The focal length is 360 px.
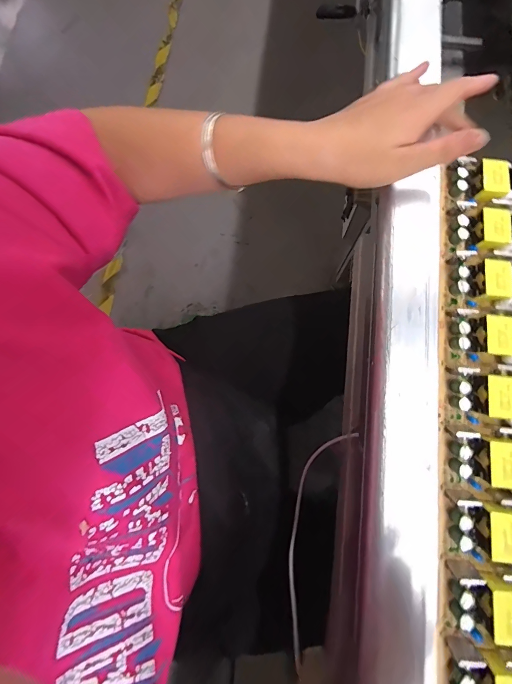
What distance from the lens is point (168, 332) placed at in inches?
21.50

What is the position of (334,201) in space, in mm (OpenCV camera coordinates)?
(265, -481, 1103)

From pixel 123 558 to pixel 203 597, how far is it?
0.745 ft

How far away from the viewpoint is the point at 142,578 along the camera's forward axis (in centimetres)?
28.9

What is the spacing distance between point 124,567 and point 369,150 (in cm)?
32.8

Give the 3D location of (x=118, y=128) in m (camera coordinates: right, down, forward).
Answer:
(-0.122, -0.193, 0.301)

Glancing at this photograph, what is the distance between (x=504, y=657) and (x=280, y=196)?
105.8 centimetres

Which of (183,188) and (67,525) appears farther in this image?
(183,188)

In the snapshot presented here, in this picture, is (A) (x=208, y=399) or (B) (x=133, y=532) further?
(A) (x=208, y=399)

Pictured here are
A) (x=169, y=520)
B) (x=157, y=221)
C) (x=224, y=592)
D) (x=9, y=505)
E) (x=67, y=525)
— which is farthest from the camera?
(x=157, y=221)

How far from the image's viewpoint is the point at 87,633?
259 mm

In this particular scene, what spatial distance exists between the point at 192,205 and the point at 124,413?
91.8 centimetres

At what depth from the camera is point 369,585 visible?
273 millimetres

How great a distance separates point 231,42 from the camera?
1.011 m

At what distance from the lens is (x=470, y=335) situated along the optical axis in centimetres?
27.0

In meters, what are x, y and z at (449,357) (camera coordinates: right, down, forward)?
(0.155, 0.008, 0.277)

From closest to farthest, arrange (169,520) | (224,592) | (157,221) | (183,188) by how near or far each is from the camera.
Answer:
(169,520) < (183,188) < (224,592) < (157,221)

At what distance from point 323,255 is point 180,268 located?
0.489 meters

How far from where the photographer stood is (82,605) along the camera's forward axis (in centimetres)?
25.8

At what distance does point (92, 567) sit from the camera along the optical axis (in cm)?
26.2

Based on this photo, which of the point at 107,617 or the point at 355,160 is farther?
the point at 107,617

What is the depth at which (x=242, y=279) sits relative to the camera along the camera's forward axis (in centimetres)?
122.7

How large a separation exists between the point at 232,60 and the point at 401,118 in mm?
1156
